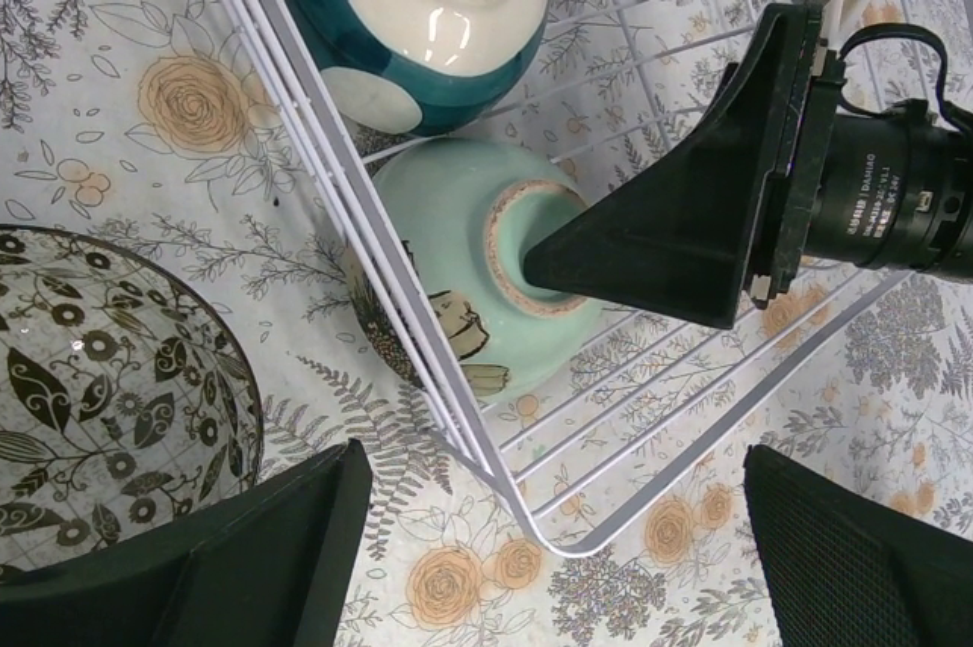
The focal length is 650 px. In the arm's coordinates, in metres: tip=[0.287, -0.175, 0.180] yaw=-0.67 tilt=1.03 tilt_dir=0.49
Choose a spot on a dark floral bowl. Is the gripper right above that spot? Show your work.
Dark floral bowl: pixel (88, 396)
Going straight down, the gripper lands at: (343, 421)
Gap right in the picture ≈ -0.093 m
Gap up in the picture ≈ 0.012 m
Picture right, in the arm's axes = (cos(yaw), sin(yaw)) = (cos(-0.67), sin(-0.67)) = (0.784, -0.621)
Picture up, in the arm's axes = (-sin(yaw), cos(yaw)) = (0.621, 0.784)
Move = gap right × picture right + gap up × picture up = -0.093 × (0.784, -0.621) + 0.012 × (0.621, 0.784) = (-0.065, 0.067) m
Goal = tip + move = (0.287, -0.175) + (-0.065, 0.067) = (0.222, -0.108) m
Length of the move = √((-0.065)² + 0.067²) = 0.093 m
Lined up (within 0.02 m)? 0.093 ≥ 0.02, so no
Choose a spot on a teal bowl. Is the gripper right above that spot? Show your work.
Teal bowl: pixel (475, 197)
Going straight down, the gripper lands at: (343, 421)
Gap right in the picture ≈ 0.024 m
Gap up in the picture ≈ 0.085 m
Picture right, in the arm's axes = (cos(yaw), sin(yaw)) = (cos(-0.67), sin(-0.67)) = (0.784, -0.621)
Picture up, in the arm's axes = (-sin(yaw), cos(yaw)) = (0.621, 0.784)
Move = gap right × picture right + gap up × picture up = 0.024 × (0.784, -0.621) + 0.085 × (0.621, 0.784) = (0.072, 0.052) m
Goal = tip + move = (0.287, -0.175) + (0.072, 0.052) = (0.359, -0.123) m
Length of the move = √(0.072² + 0.052²) = 0.089 m
Lined up (within 0.02 m)? 0.089 ≥ 0.02, so no
